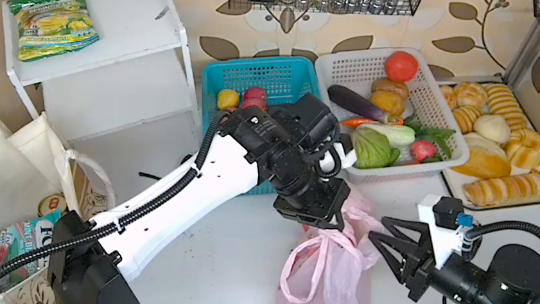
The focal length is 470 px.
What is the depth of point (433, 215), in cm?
58.9
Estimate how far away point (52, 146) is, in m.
0.761
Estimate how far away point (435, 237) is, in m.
0.595
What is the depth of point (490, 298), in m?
0.553
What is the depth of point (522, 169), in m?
1.040
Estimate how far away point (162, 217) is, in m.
0.472
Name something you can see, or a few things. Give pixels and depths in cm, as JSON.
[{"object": "green snack bag", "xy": [53, 23], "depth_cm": 80.7}, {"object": "purple eggplant", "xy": [366, 108], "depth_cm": 110.9}, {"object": "bread tray", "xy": [510, 162], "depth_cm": 103.2}, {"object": "white two-tier shelf", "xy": [88, 61], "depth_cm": 80.4}, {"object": "red tomato", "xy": [400, 66], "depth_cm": 111.2}]
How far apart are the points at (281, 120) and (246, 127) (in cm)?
7.6
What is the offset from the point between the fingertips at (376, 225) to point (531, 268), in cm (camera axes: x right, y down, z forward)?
13.1, 1.4, -16.3
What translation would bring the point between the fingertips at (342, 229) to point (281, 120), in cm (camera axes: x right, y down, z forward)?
-10.0, -16.5, -11.8
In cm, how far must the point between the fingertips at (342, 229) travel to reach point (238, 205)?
24.8
